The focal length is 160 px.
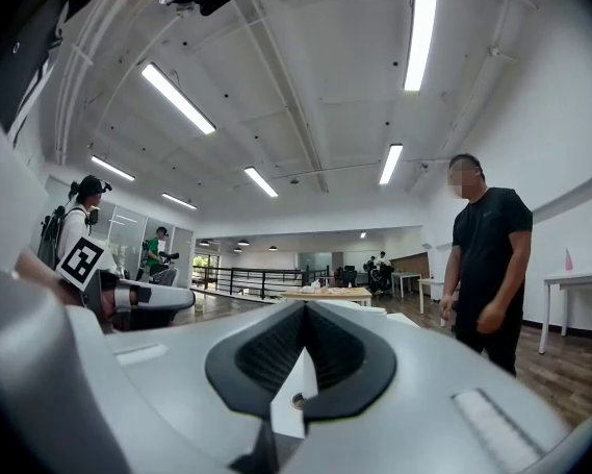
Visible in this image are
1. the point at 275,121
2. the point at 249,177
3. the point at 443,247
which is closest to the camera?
the point at 275,121

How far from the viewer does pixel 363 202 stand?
3.959 meters

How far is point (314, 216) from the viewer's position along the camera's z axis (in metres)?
4.317

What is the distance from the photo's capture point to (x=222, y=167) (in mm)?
3665

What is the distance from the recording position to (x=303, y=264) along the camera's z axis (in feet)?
17.452

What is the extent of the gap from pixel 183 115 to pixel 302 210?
356.8cm

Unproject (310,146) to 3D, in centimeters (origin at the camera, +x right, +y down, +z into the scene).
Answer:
(25.7, -168.7, 264.5)

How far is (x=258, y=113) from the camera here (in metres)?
2.116

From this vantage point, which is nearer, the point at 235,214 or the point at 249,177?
the point at 249,177

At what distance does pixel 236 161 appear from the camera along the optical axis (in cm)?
347.1

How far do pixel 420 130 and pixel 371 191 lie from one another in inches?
84.62

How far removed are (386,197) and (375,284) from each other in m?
2.920

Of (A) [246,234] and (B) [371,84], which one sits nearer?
(B) [371,84]

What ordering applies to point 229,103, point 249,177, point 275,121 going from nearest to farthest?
point 229,103 < point 275,121 < point 249,177

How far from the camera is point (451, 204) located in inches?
88.72

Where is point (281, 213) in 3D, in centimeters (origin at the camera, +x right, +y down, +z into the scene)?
(-43.5, -70.6, 460.0)

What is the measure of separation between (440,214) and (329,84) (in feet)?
11.093

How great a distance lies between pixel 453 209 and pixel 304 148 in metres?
3.186

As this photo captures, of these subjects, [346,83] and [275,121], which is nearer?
[346,83]

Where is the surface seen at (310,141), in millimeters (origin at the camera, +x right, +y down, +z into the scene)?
(238, -1663, 2438)

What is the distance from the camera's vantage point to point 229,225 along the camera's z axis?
5093 millimetres

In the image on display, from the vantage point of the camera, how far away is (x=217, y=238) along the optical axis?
524.8 cm

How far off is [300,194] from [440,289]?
451.3 cm
